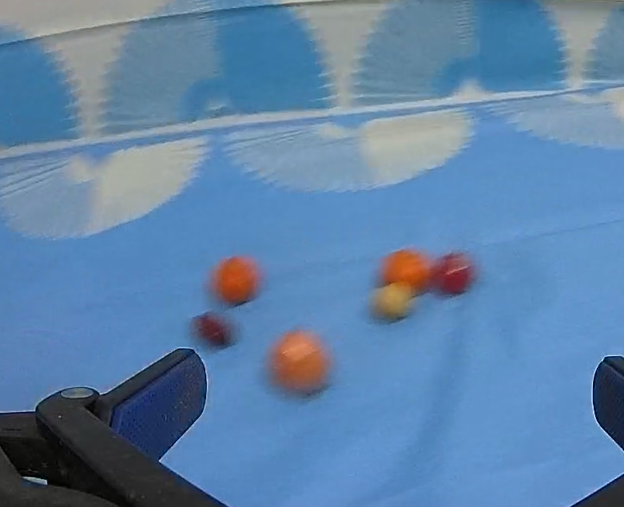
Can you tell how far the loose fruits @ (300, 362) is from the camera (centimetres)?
36.6 centimetres
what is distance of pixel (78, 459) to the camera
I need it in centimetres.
7.7 centimetres
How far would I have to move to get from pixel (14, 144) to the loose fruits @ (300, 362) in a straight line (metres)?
0.506 metres
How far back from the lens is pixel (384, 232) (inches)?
20.0 inches
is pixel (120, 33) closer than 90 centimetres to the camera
yes
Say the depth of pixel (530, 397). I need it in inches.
13.4 inches
